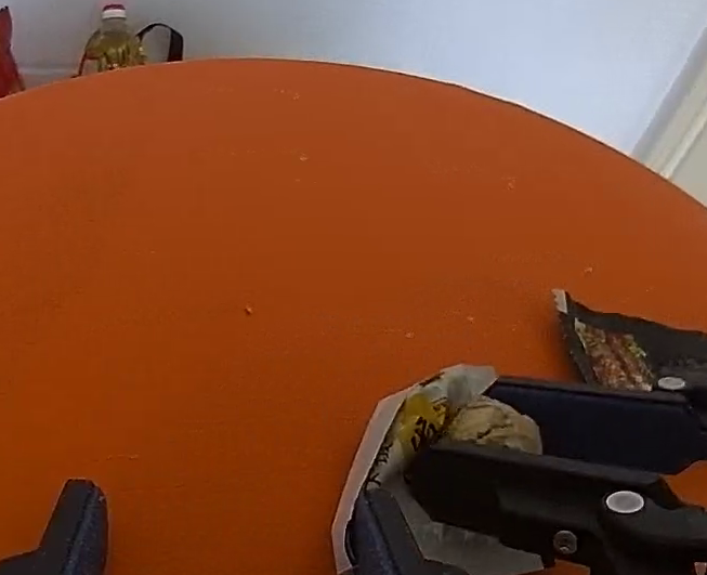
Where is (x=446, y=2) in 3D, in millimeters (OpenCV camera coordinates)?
(135, -378, 869)

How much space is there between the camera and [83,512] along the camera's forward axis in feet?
0.363

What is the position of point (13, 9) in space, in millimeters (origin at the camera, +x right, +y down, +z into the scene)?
(-386, -338, 699)

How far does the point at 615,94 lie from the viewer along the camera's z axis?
1.069 meters

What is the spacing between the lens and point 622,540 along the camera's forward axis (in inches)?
4.18

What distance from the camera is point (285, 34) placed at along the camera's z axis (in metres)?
0.843

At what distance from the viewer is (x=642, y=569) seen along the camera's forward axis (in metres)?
0.101

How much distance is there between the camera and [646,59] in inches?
40.46

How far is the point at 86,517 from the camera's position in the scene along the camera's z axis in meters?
0.111

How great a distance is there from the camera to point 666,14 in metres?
0.964

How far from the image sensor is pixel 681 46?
1022mm
